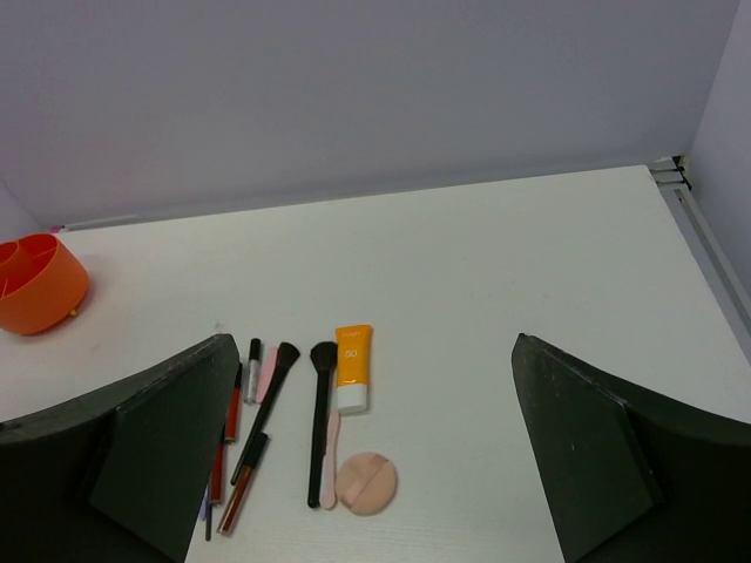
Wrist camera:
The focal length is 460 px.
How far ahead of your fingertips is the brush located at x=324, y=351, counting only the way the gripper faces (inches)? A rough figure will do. 8
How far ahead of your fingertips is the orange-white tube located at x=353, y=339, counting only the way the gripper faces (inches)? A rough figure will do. 9
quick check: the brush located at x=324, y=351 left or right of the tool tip left
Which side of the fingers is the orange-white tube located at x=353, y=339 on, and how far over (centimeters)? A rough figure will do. left: 2
